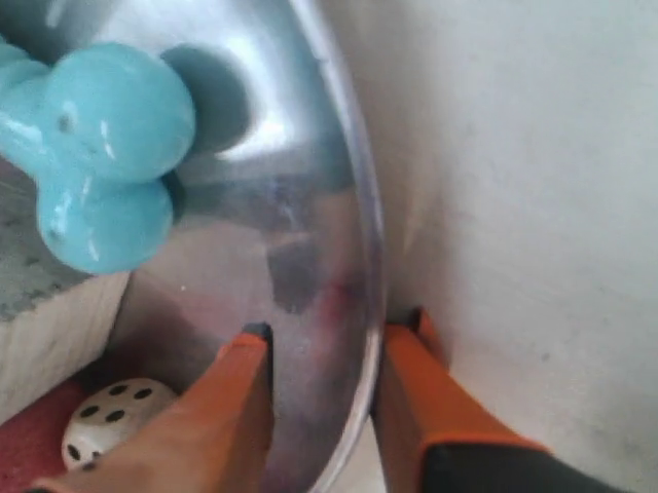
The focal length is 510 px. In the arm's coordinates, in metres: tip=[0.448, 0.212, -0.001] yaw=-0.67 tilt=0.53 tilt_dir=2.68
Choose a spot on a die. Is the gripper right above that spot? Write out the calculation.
Die: at (108, 427)
Where the gripper would land: (325, 361)
Gap right in the picture ≈ -0.053 m
Gap up in the picture ≈ -0.028 m
Picture right, in the arm's axes = (cos(yaw), sin(yaw)) = (cos(-0.67), sin(-0.67)) = (0.784, -0.621)
Picture up, in the arm's axes = (-sin(yaw), cos(yaw)) = (0.621, 0.784)
Move = gap right × picture right + gap up × picture up = -0.053 × (0.784, -0.621) + (-0.028) × (0.621, 0.784) = (-0.059, 0.011) m
New position = tip + move = (0.448, 0.212) + (-0.059, 0.011) = (0.389, 0.223) m
Distance to move = √((-0.059)² + 0.011²) = 0.060 m
Lined up (within 0.02 m)? 0.060 ≥ 0.02, so no
